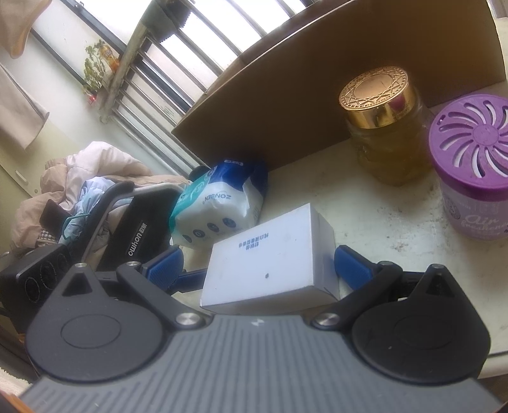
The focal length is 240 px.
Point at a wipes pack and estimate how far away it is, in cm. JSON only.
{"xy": [223, 202], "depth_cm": 22.3}
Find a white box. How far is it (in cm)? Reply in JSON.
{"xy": [283, 271], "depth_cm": 14.1}
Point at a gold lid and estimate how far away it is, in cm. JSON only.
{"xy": [380, 96], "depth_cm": 12.9}
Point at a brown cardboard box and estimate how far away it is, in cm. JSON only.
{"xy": [272, 108], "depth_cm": 23.5}
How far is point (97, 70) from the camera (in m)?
1.08
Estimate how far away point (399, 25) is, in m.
0.13
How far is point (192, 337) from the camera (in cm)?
4.8
